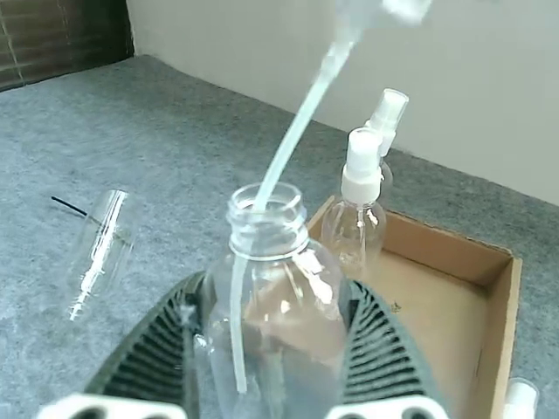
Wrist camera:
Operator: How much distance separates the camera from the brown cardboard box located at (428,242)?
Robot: 32.3 centimetres
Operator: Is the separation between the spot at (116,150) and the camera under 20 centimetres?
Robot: no
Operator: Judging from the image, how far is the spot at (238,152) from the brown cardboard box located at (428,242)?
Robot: 24.9 centimetres
